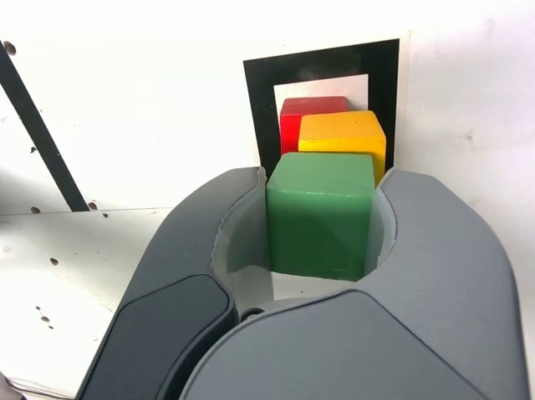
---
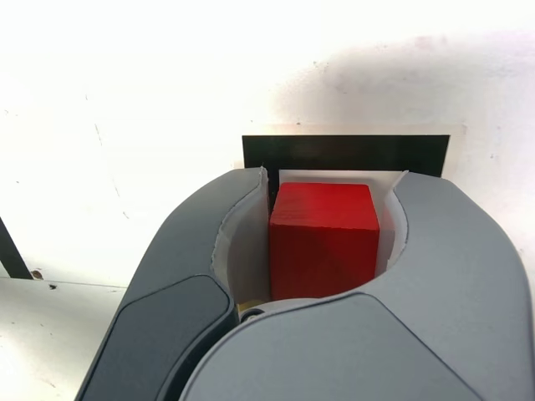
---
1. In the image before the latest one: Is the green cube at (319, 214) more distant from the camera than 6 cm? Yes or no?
Yes.
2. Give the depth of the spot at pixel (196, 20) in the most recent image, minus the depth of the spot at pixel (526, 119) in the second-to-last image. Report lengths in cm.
-7
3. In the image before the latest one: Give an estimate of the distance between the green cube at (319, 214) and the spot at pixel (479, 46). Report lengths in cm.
16
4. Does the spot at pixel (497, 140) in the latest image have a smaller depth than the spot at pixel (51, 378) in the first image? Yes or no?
Yes.
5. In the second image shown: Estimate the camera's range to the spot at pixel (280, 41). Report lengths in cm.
14
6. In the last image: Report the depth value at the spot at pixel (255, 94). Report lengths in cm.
15
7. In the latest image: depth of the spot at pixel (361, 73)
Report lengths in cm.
14
